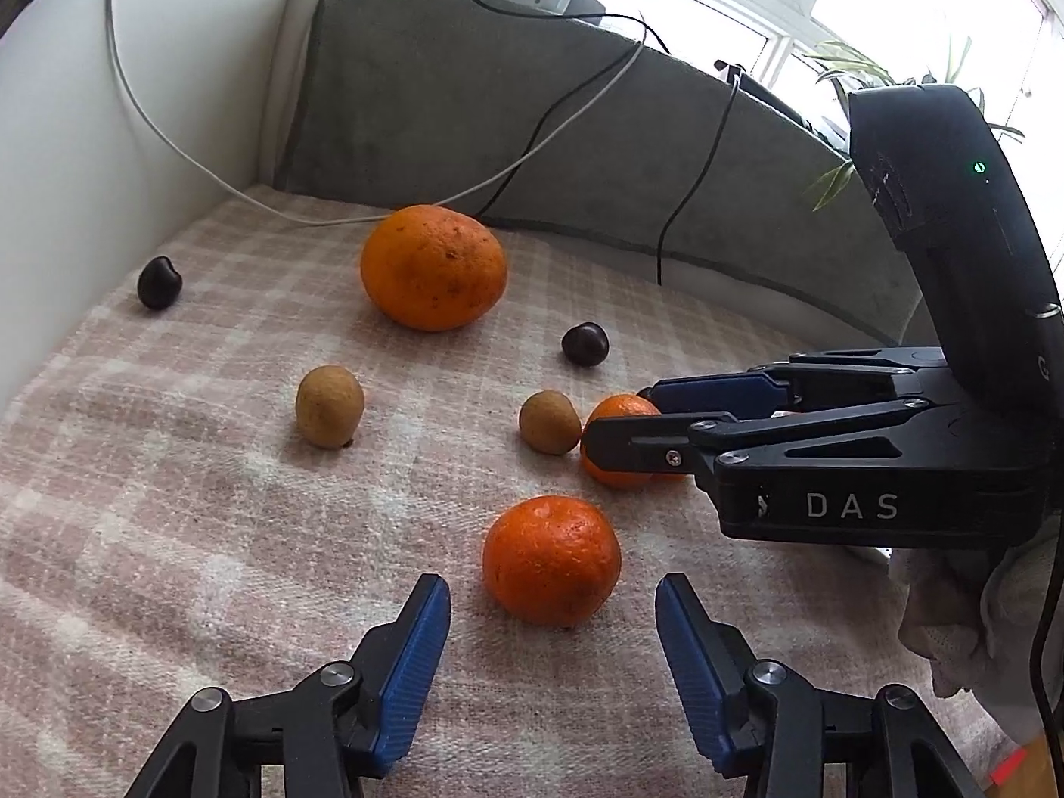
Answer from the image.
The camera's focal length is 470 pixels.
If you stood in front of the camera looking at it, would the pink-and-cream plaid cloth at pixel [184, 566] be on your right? yes
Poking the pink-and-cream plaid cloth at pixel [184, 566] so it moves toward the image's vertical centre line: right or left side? left
